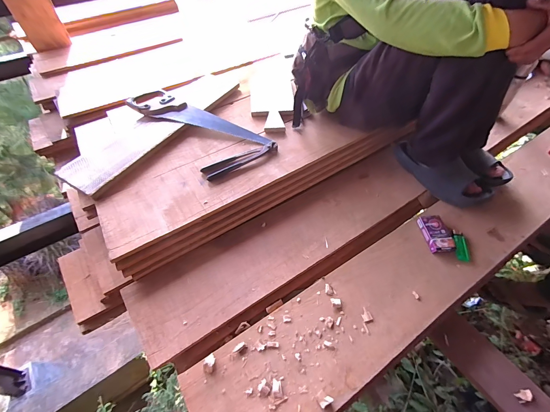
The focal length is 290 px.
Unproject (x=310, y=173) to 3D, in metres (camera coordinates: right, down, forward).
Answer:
(0.095, -0.087, 0.775)

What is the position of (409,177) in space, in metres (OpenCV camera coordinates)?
(0.377, -0.080, 0.800)

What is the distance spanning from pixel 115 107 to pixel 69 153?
0.197m

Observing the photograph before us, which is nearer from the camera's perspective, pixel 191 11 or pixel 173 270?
pixel 173 270

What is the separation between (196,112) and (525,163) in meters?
0.985

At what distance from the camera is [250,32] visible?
41.87 inches

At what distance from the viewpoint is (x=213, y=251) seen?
658 millimetres

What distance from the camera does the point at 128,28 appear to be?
1040mm

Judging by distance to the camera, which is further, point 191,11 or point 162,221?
point 191,11

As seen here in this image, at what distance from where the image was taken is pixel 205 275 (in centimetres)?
62.4

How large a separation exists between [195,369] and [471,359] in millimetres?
539

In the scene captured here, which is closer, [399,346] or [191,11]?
[399,346]

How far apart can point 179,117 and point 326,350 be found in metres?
0.720

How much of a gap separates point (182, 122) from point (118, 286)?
0.473 m

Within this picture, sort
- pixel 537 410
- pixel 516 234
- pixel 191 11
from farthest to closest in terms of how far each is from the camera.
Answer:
pixel 191 11 → pixel 516 234 → pixel 537 410

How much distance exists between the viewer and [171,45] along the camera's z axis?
1.009 metres

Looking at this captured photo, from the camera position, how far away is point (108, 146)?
2.518 ft

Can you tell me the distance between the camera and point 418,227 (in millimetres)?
702

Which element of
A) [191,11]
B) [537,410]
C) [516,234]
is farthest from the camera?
[191,11]

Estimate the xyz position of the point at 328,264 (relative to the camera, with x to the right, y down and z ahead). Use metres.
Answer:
(0.125, 0.137, 0.666)

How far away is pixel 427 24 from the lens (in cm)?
54.5

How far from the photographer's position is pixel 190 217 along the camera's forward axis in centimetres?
65.5

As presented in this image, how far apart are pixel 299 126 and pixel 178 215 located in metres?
0.449
